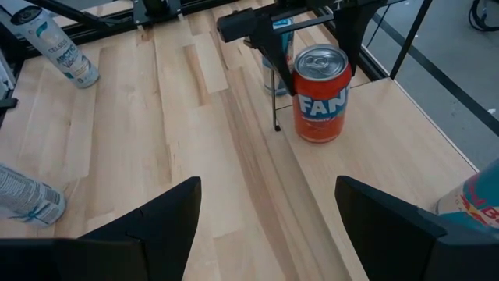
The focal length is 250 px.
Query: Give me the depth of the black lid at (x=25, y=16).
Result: 42.9 centimetres
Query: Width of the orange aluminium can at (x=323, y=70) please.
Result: 5.5 centimetres
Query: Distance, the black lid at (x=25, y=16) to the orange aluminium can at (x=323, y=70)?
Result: 51.2 centimetres
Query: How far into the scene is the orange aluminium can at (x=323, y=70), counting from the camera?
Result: 25.8 centimetres
